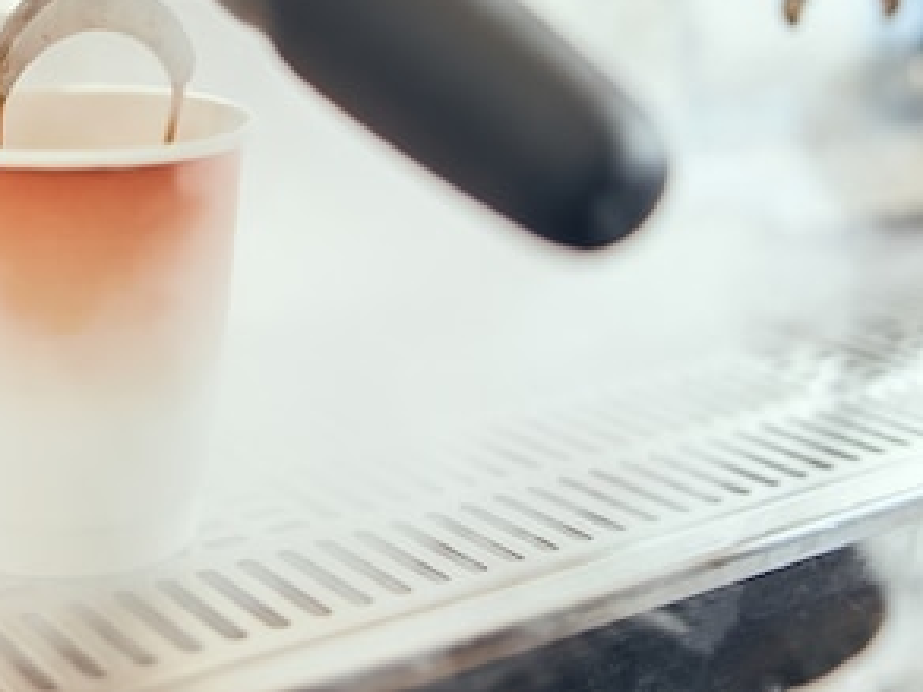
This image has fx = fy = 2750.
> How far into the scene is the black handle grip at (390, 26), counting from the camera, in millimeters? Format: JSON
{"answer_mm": 460}
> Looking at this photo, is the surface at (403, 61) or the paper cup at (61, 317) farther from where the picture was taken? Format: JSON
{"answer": "paper cup at (61, 317)"}
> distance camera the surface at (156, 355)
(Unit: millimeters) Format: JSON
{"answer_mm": 571}
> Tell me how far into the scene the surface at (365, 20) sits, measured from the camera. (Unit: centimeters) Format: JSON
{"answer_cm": 46.2}
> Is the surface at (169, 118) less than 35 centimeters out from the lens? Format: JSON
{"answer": false}
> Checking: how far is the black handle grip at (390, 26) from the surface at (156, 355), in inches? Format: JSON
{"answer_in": 5.3}
